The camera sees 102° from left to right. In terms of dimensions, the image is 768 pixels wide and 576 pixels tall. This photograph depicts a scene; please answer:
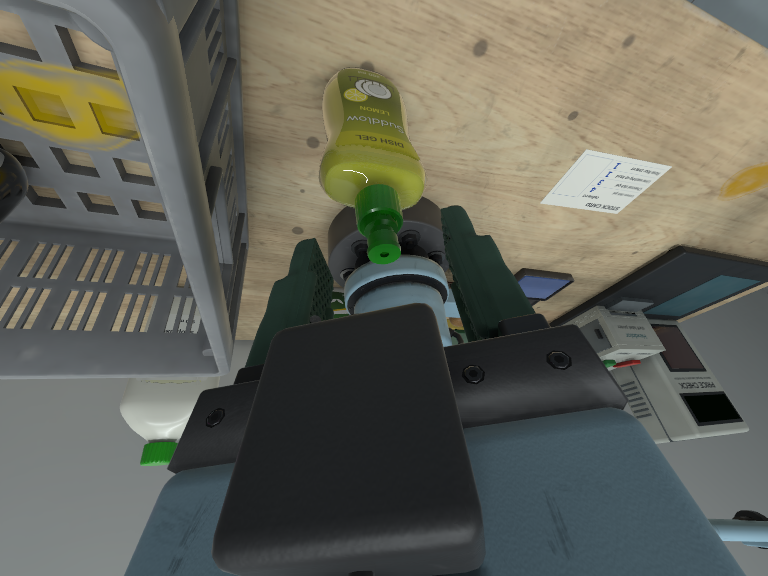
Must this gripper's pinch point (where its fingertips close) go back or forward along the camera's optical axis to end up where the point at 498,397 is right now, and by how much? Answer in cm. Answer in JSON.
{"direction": "back", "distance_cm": 9.5}

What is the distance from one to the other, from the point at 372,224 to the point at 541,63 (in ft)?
0.71

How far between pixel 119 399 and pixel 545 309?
81.7 cm

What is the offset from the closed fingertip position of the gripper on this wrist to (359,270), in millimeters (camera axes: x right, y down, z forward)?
(-26, 2, 175)

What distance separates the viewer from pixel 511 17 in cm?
22.6

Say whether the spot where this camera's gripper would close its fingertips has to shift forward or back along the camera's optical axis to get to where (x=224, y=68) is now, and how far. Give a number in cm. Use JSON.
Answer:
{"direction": "forward", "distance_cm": 4.3}

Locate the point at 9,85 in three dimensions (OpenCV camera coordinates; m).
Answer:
(-0.261, -0.141, 0.218)

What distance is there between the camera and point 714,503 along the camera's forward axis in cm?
79.2

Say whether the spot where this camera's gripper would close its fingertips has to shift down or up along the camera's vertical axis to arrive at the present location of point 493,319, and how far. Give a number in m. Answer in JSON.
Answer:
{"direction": "down", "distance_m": 0.030}

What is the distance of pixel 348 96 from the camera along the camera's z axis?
21.2 centimetres

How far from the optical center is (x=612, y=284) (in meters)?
0.60

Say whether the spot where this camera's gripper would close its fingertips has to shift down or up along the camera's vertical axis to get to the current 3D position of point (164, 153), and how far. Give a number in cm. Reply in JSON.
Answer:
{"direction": "up", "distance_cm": 2.6}

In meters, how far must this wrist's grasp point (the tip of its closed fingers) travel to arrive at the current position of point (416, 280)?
0.17

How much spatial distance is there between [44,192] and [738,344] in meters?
1.99

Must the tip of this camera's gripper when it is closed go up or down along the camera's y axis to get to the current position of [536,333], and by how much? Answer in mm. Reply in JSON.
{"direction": "down", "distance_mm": 31}

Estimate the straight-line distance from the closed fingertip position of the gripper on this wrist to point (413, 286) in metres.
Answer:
0.17

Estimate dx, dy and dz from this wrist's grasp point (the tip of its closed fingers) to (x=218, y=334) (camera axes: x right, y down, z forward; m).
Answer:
(-0.121, 0.055, 0.072)

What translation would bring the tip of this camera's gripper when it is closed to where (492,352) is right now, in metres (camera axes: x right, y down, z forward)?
(0.025, 0.035, -0.087)

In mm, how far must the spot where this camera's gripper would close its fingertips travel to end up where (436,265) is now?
192

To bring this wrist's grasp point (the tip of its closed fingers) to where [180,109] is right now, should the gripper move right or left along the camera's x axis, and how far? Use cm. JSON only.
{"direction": "left", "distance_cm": 7.0}
